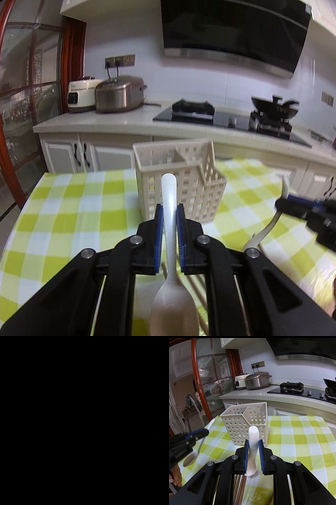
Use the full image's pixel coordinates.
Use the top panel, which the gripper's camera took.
Which one's further back, the kitchen counter at column 119, row 119 or the surface at column 199, row 53?
The surface at column 199, row 53
The green-checked tablecloth at column 73, row 207 and the wok at column 274, row 106: how much farther off is the second one (mm)?
306 millimeters
Looking at this photo, what's the depth of the beige perforated utensil caddy at column 181, row 178 (mm)?
222 millimeters
